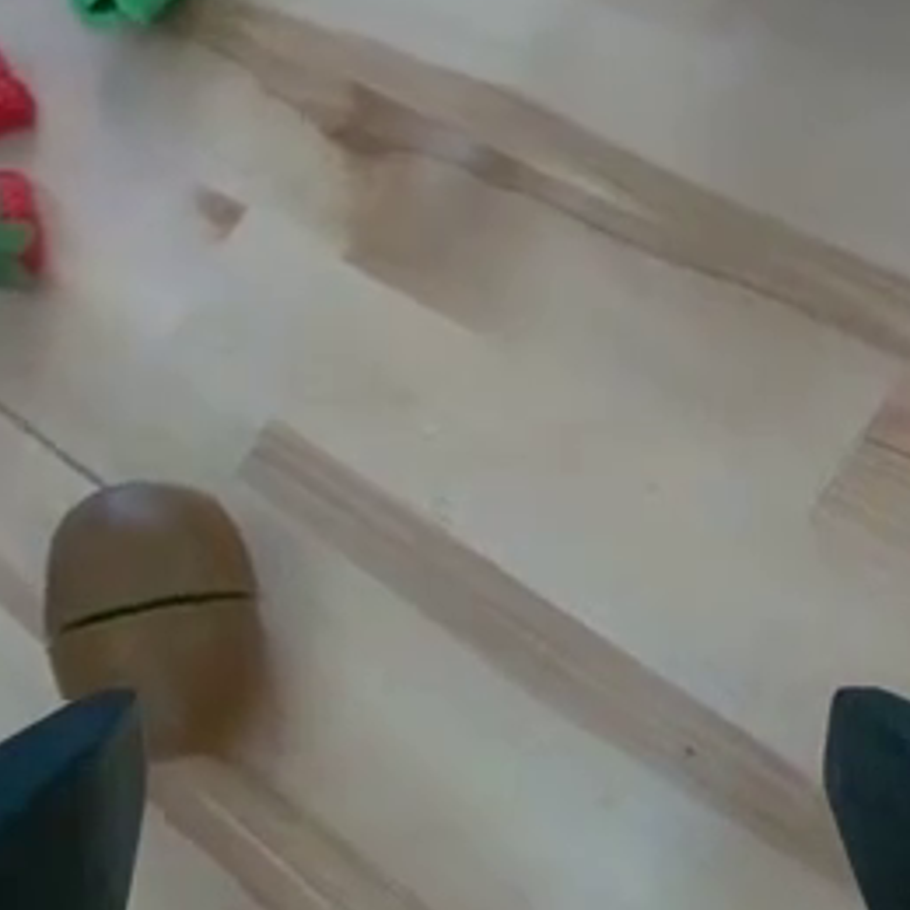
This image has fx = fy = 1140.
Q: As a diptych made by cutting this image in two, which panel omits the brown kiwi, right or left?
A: right
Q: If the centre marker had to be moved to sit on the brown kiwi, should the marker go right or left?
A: left
